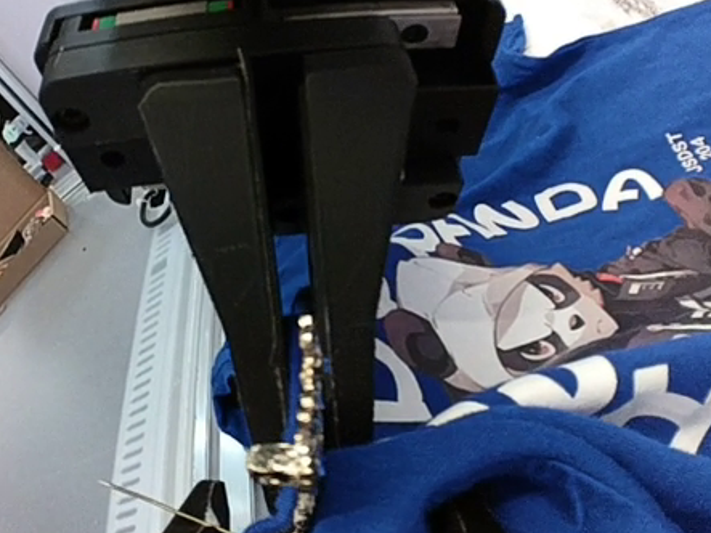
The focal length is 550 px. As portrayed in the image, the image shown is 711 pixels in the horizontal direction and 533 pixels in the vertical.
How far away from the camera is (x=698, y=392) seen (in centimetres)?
9.7

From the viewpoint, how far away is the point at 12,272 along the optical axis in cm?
63.4

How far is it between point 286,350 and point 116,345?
14.22 inches

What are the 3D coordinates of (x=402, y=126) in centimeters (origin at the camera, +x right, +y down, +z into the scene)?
(0.8, -2.4, 9.2)

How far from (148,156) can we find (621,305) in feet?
0.581

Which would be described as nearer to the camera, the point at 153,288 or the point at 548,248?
the point at 548,248

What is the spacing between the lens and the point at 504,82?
1.044 feet

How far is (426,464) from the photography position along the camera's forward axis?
74mm

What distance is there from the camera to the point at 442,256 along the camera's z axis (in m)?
0.261

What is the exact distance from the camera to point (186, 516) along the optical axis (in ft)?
0.261

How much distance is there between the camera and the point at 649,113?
0.258 m

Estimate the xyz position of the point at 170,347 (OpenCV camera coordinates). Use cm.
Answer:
(-12.4, 5.6, 35.9)

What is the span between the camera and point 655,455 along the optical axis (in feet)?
0.261

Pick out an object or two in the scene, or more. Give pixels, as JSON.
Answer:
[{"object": "brooch", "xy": [297, 459]}, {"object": "pin", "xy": [169, 509]}]

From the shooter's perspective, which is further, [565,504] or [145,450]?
[145,450]

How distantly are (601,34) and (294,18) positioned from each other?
0.972 ft

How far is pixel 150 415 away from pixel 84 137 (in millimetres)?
261

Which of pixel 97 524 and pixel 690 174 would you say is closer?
pixel 690 174
